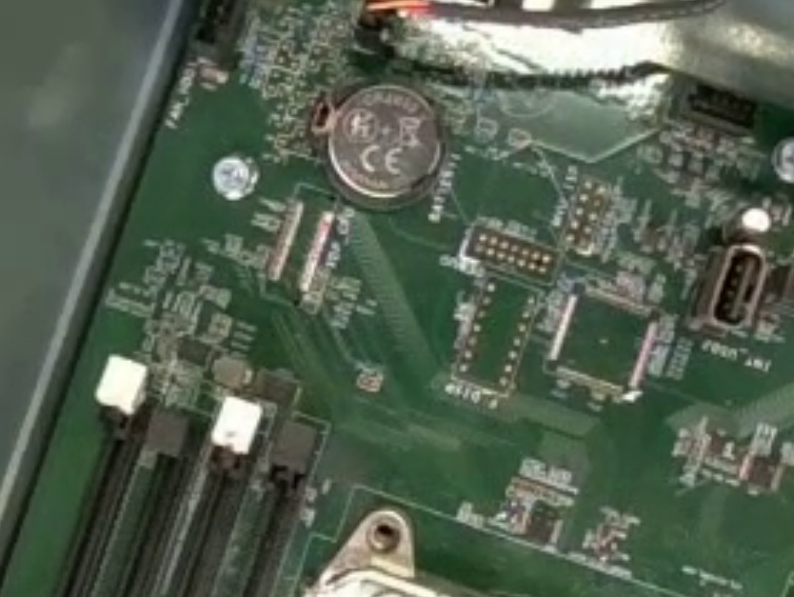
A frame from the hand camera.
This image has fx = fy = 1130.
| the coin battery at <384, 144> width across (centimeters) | 2.1 |
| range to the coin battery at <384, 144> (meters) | 0.198 |
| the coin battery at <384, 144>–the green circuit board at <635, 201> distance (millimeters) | 46 |
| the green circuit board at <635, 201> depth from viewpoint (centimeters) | 20.3 |
